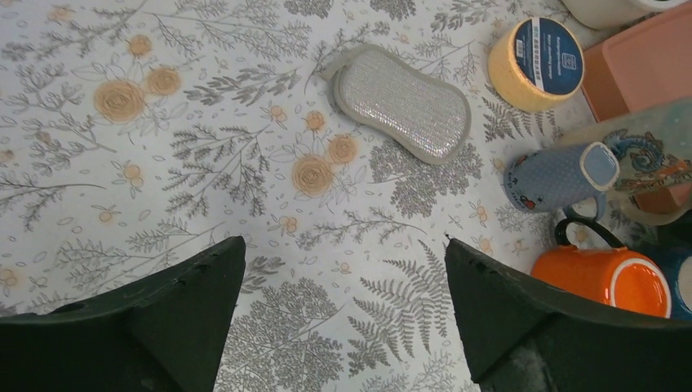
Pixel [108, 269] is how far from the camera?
286 millimeters
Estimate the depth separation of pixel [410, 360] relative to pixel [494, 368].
239 millimeters
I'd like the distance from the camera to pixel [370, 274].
340 millimeters
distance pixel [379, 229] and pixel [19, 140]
316 millimeters
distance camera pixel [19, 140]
284 millimeters
